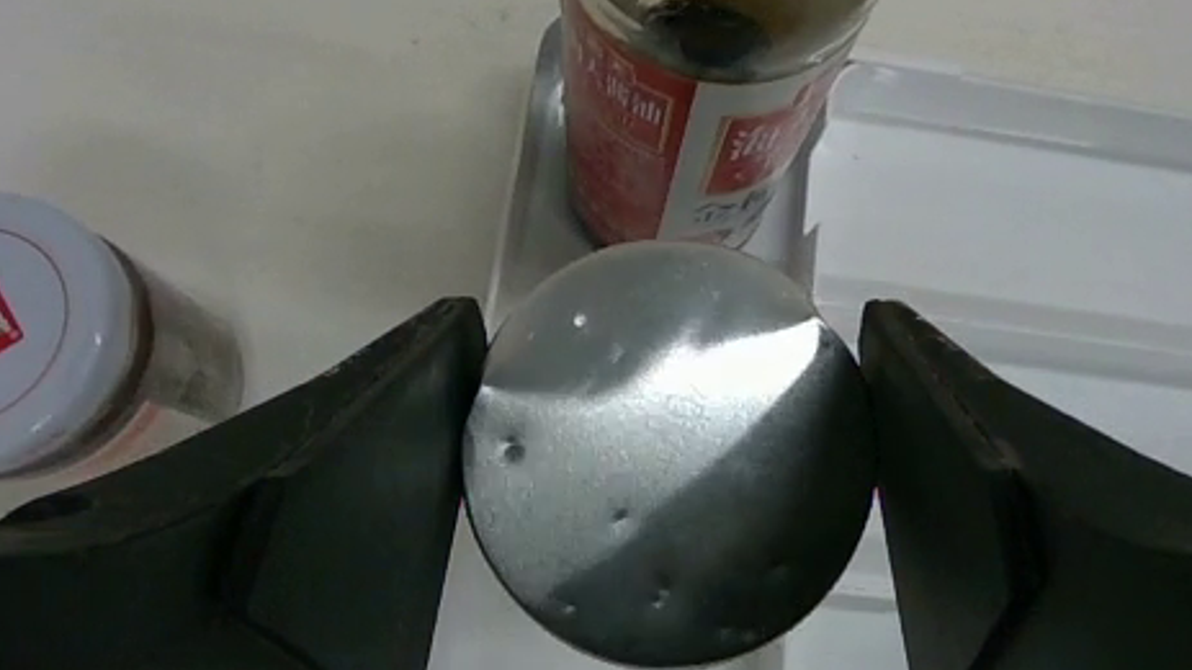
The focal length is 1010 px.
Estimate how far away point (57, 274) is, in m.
0.220
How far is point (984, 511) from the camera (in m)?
0.087
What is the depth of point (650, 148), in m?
0.219
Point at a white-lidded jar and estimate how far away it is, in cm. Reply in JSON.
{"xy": [42, 351], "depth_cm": 21.4}
